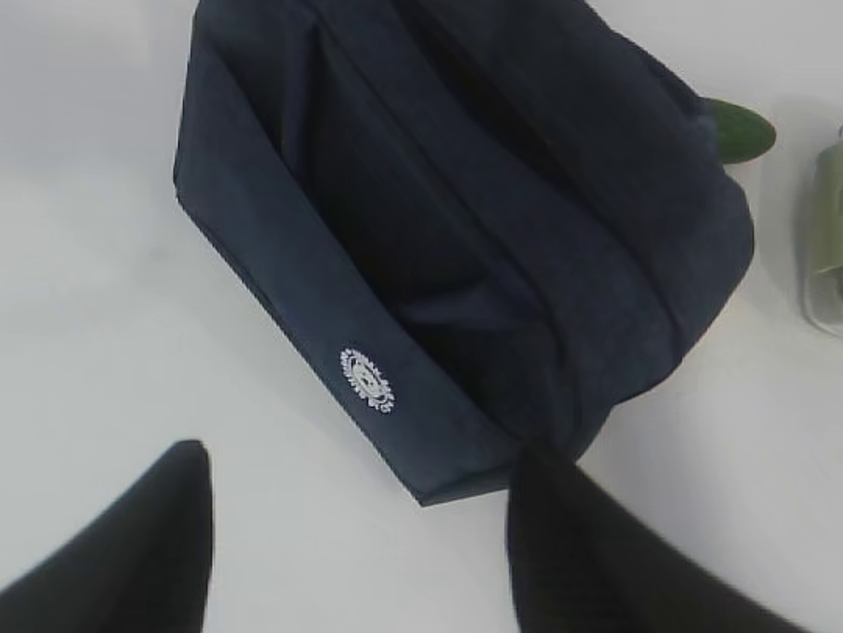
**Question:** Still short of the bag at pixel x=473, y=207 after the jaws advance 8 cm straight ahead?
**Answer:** yep

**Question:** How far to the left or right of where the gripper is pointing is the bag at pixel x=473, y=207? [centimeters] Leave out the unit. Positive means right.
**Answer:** 3.5

